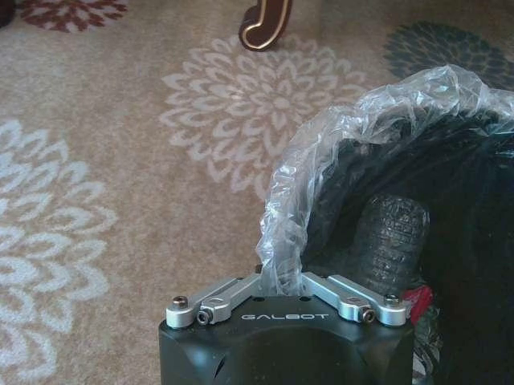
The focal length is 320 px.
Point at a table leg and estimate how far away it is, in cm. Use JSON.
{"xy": [265, 19], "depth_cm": 63.3}
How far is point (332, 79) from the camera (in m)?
0.685
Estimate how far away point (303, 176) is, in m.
0.167
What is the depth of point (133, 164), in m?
0.513
